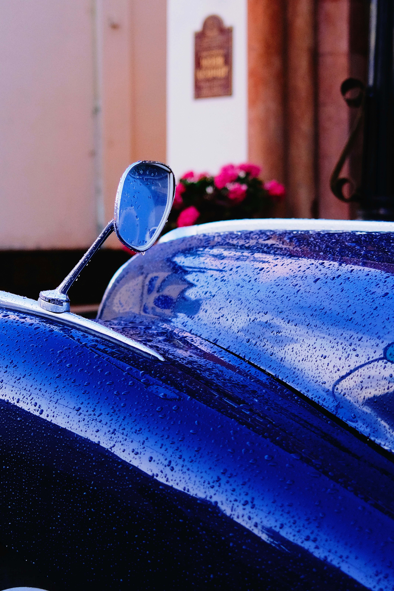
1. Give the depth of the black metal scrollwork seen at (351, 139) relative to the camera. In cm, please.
470.4cm
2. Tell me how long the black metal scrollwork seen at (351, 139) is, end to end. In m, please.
0.537m
